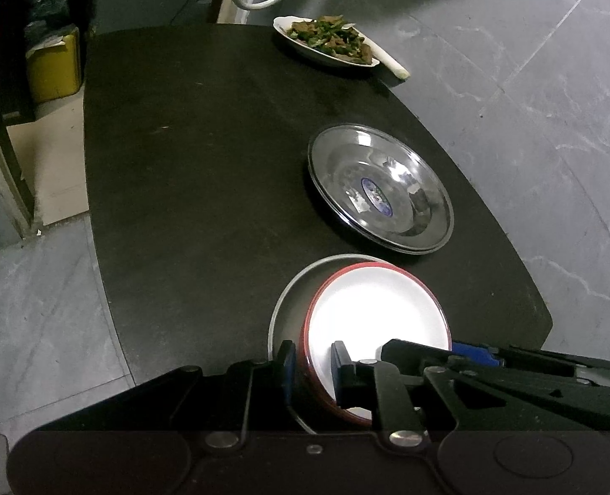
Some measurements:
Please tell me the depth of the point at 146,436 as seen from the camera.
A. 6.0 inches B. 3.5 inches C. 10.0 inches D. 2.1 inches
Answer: D
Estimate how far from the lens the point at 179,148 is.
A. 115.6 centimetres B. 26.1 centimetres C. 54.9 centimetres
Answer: B
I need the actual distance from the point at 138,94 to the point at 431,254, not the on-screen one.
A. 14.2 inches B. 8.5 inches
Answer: A
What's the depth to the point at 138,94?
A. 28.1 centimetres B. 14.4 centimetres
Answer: A
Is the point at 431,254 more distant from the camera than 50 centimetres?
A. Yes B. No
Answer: B
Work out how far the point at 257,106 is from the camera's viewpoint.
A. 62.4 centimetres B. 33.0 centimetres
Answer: B
